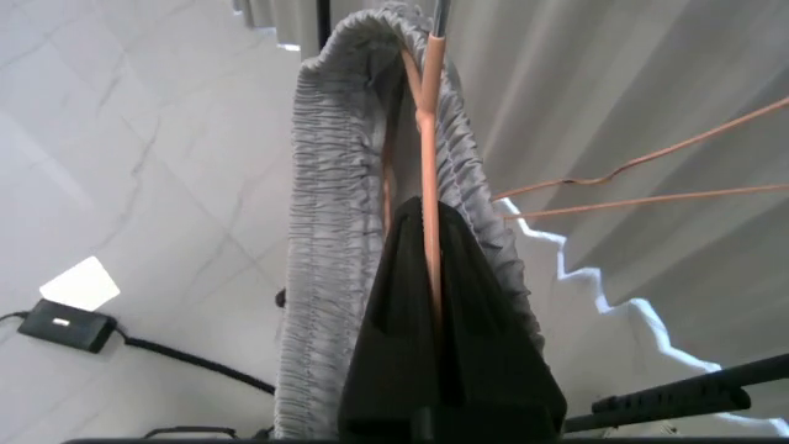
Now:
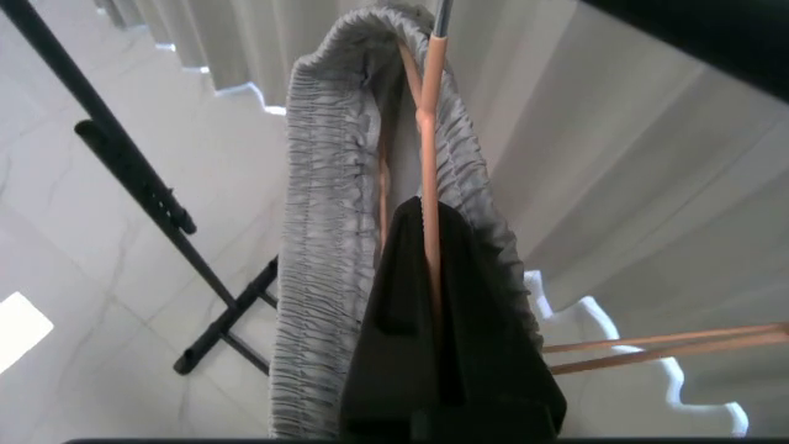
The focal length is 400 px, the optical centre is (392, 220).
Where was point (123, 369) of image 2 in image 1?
[233, 294]
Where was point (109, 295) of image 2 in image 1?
[226, 234]
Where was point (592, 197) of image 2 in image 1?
[662, 194]
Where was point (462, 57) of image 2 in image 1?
[562, 65]
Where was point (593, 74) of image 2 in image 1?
[677, 83]
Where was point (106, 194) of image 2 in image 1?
[230, 154]
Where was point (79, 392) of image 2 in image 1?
[198, 305]
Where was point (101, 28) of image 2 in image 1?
[236, 25]
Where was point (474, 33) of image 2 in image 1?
[576, 46]
